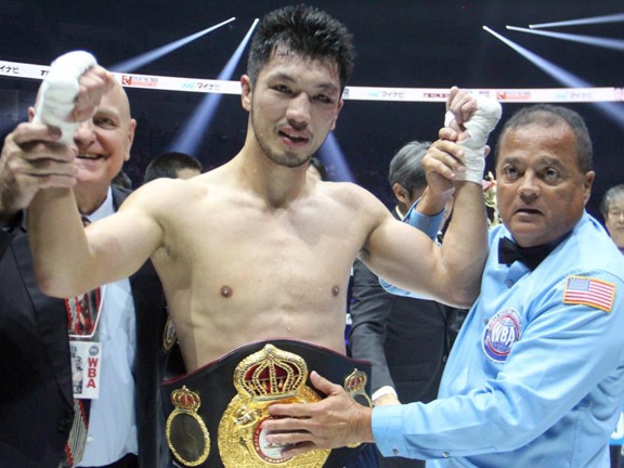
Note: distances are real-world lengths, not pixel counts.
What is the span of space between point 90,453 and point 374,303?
119cm

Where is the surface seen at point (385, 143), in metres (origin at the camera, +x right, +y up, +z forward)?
(1.11, 1.38, 10.77)

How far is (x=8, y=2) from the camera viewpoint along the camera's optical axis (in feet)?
28.5

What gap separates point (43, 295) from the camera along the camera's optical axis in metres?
1.33

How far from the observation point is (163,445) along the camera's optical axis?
4.77ft

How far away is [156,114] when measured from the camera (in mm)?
9734

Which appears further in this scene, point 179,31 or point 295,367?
point 179,31

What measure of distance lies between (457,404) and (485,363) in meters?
0.15

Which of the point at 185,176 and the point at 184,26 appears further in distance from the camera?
the point at 184,26

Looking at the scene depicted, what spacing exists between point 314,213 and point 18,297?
0.62 meters

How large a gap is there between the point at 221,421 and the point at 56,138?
62 centimetres

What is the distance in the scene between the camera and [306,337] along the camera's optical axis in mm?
1418

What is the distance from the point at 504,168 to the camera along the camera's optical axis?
5.18ft

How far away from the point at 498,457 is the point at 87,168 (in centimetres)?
111

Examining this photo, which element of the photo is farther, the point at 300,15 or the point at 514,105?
the point at 514,105

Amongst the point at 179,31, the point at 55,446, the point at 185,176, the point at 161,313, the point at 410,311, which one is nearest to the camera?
the point at 55,446

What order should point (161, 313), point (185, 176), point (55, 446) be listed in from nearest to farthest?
1. point (55, 446)
2. point (161, 313)
3. point (185, 176)

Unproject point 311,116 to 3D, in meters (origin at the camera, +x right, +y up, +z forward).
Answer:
(0.00, 0.23, 1.40)

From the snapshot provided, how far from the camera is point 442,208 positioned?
170cm

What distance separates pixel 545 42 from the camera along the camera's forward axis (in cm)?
1034

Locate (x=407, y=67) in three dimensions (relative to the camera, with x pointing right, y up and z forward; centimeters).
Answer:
(146, 254, 1082)

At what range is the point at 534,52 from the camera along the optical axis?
10.4 m

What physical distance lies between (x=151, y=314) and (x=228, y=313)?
283 mm
